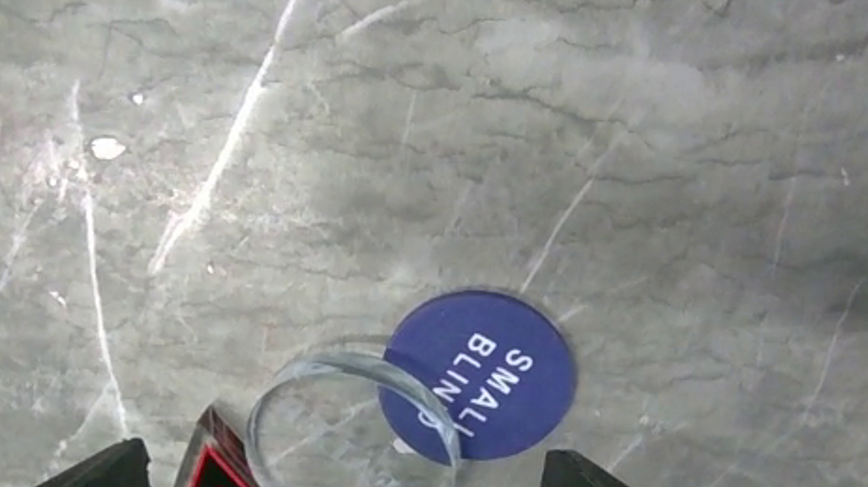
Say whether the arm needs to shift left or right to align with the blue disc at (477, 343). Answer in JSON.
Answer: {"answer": "right"}
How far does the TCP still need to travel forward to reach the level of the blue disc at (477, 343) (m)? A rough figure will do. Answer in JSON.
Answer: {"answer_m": 0.05}
